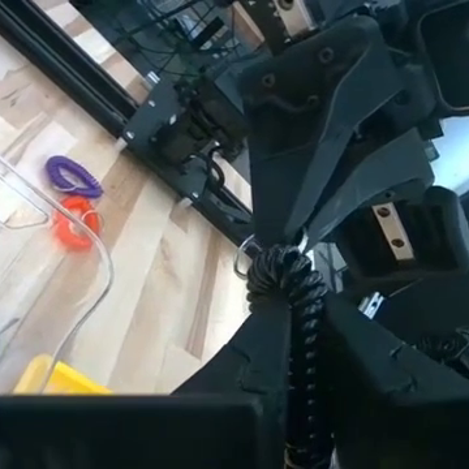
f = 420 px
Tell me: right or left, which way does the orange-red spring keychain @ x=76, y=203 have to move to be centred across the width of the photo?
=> right
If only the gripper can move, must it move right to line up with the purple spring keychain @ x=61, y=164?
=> nope
